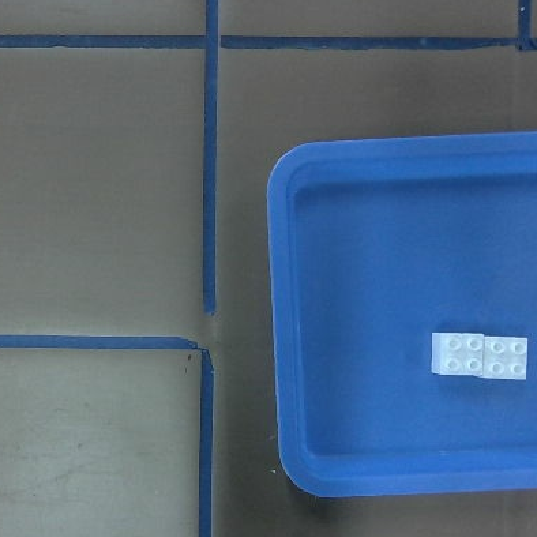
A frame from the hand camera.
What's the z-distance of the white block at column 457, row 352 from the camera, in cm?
roughly 48.1cm
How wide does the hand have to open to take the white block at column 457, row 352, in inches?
roughly 1.4in
